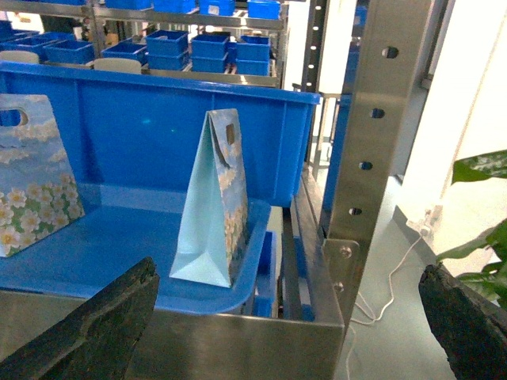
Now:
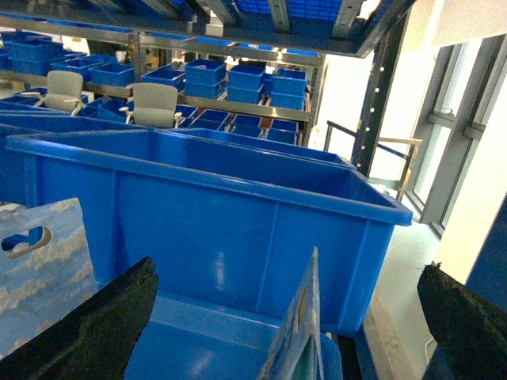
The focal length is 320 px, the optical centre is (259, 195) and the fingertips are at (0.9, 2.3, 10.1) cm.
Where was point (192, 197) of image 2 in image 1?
[145, 99]
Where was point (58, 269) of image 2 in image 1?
[37, 147]
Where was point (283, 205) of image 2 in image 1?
[218, 97]
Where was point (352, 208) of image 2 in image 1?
[273, 93]
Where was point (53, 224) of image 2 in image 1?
[29, 110]
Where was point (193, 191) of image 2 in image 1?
[145, 93]
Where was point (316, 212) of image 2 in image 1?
[246, 102]
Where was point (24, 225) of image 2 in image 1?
[4, 105]
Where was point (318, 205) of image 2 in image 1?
[245, 93]
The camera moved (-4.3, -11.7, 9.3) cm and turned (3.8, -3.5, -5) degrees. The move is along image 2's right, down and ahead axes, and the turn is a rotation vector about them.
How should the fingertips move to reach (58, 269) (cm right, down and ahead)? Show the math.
In image 1: (37, 147)
Lens distortion: small
Corrected for the turn = (37, 147) rotated by (-3.8, 3.5, 5) degrees = (70, 153)
Parallax in y = 153 - 269 = -116 px
Pixels from centre = 153 - 195 = -42 px
Depth = (focal length * move down - pixels from centre * move ahead) / parallax = (320 * (-11.7) - (-42) * 9.3) / (-116) = (-3744 - (-390.6)) / (-116) = -3353.4 / (-116) = 28.9 cm
Right of the camera ~ -18.4 cm
Down from the camera ~ 6.8 cm
From the fingertips = (right, down, depth) - fingertips = (-18.4, 6.8, 28.9) - (0.9, 2.3, 10.1) = (-19.3, 4.5, 18.8) cm
Between the fingers? no
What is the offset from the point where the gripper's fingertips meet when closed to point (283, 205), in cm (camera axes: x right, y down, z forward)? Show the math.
In image 1: (218, 97)
Lens distortion: small
Corrected for the turn = (218, 97) rotated by (-3.8, 3.5, 5) degrees = (246, 118)
Parallax in y = 118 - 205 = -87 px
Pixels from centre = 118 - 195 = -77 px
Depth = (focal length * move down - pixels from centre * move ahead) / parallax = (320 * (-11.7) - (-77) * 9.3) / (-87) = (-3744 - (-716.1)) / (-87) = -3027.9 / (-87) = 34.8 cm
Right of the camera = (x - centre x) * depth / focal length = (283 - 259) * 34.8 / 320 = 2.6 cm
Down from the camera = (y - centre y) * depth / focal length = (205 - 195) * 34.8 / 320 = 1.1 cm
From the fingertips = (right, down, depth) - fingertips = (2.6, 1.1, 34.8) - (0.9, 2.3, 10.1) = (1.7, -1.2, 24.7) cm
Between the fingers? no
